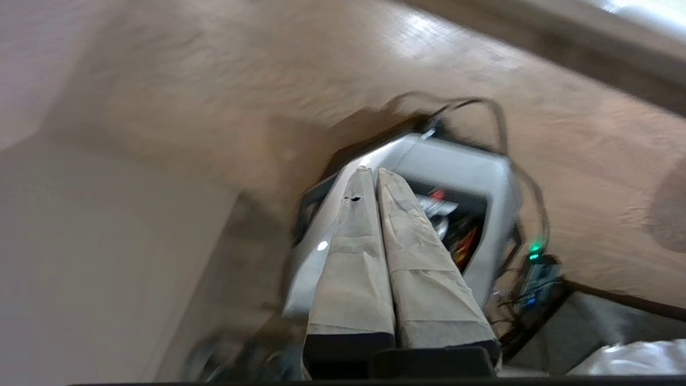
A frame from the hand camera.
The range from the camera to the spot at pixel [140, 284] is 688mm.
The range from the camera to the spot at pixel [663, 167] is 1065mm.
The range from the camera to the spot at pixel [627, 216] is 1155mm.
The range from the camera to the spot at pixel [480, 113] is 983mm.
The range from the camera to the spot at pixel [675, 146] is 1029mm.
The range from the camera to the spot at pixel [160, 223] is 845mm.
The depth at the spot at pixel [250, 209] is 1132mm.
Measured point to point, the spot at pixel [140, 284] and the spot at pixel [160, 223] are 193mm apart.
